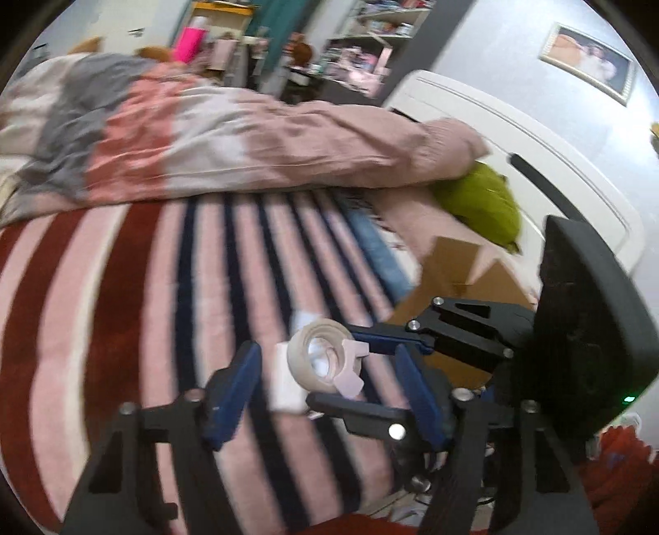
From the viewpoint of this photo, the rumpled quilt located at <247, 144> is 41.6 cm away.
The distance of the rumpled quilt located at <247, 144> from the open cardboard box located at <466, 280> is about 46.0 cm.
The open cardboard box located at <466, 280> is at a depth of 37.0 cm.
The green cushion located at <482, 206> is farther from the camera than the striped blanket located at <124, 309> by 41.3 cm.
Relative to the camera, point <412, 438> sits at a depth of 9.6 cm.
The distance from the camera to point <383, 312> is 41.4 cm.
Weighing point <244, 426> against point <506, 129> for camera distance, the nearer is point <244, 426>.
